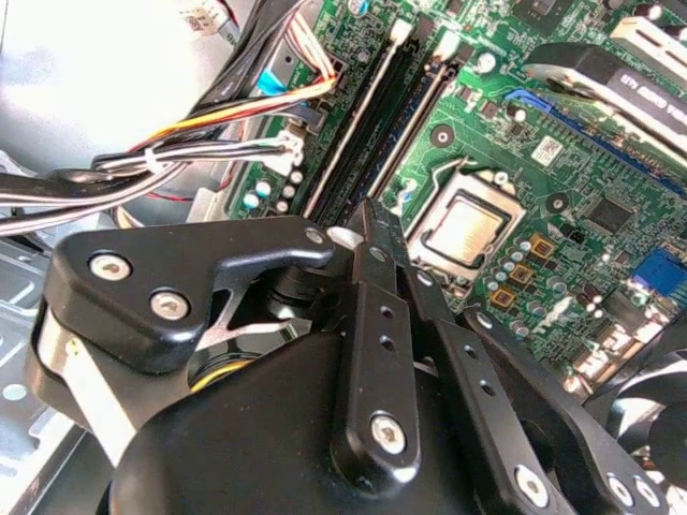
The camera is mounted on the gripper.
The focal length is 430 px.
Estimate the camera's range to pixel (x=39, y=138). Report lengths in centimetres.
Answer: approx. 23.6 centimetres
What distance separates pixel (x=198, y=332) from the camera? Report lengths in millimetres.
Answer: approx. 73 millimetres
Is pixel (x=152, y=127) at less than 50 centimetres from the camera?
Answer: yes
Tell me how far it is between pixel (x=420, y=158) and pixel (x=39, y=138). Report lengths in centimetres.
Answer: approx. 21.2 centimetres
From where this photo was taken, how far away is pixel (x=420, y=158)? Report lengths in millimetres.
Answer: approx. 222 millimetres
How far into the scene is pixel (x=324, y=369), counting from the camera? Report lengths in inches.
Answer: approx. 3.2 inches
